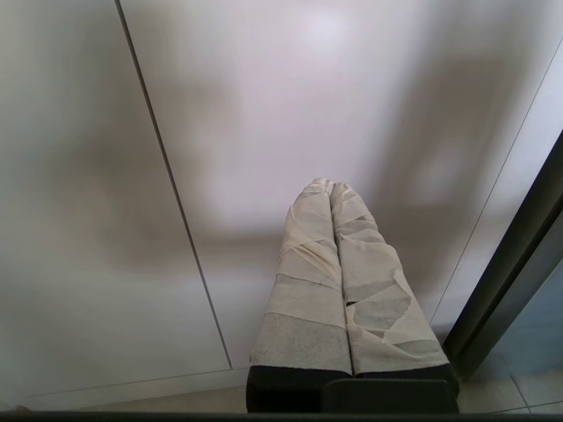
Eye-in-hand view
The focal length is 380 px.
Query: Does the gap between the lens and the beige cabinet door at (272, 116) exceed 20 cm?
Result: Yes
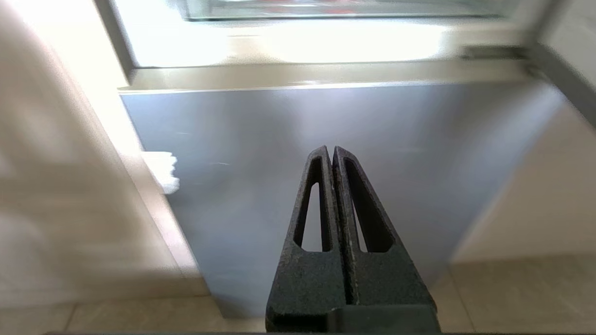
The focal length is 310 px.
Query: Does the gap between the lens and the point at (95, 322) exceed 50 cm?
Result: Yes
